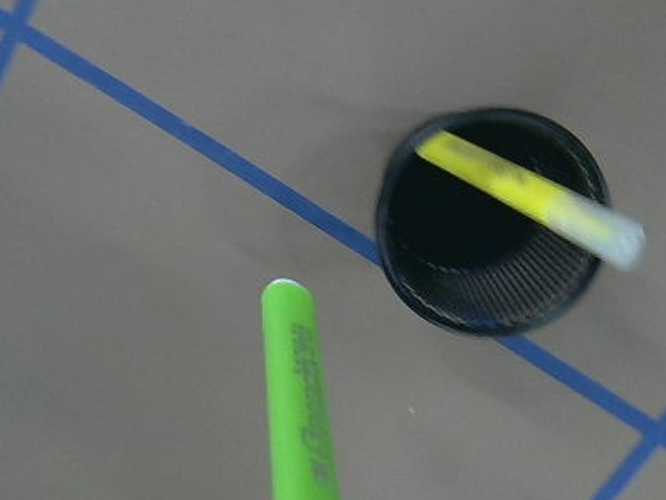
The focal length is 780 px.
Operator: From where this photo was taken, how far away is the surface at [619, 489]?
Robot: 42.9 cm.
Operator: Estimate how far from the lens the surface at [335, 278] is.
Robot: 43.9 cm.
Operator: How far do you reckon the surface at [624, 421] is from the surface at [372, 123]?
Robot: 20.8 cm.
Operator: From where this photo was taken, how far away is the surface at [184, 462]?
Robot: 46.3 cm.
